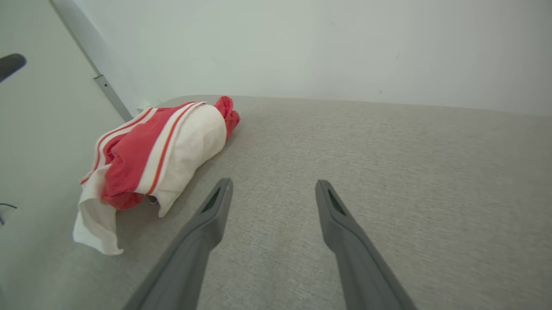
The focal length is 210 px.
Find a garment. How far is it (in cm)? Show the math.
Position in the image: (159, 151)
Edge pixels: (75, 241), (197, 101)
Span in pixels = sqrt((197 - 75)^2 + (241 - 101)^2) = 186 px
Actual span: about 18.9 cm
Distance = focal length * actual span / span in pixels = 210 * 18.9 / 186 = 21.3 cm
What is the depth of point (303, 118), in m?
0.33
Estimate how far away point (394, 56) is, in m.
0.50
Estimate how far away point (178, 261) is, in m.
0.07
